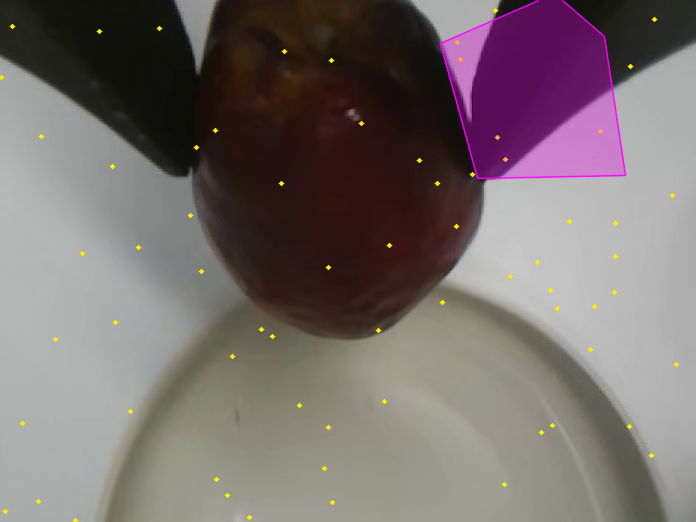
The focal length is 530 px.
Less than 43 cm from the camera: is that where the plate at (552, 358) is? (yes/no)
yes

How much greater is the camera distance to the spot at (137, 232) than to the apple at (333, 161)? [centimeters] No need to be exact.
about 13 cm

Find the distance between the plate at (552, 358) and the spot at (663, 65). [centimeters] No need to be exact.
about 13 cm

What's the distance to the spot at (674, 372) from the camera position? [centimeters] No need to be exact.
about 22 cm

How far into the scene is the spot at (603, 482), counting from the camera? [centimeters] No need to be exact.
about 21 cm

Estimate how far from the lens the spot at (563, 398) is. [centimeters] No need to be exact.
about 21 cm

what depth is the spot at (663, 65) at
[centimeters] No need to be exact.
about 22 cm

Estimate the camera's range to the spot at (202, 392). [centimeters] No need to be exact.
about 21 cm

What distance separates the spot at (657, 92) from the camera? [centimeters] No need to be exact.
about 22 cm

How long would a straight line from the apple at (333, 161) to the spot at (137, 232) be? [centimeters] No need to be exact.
about 15 cm

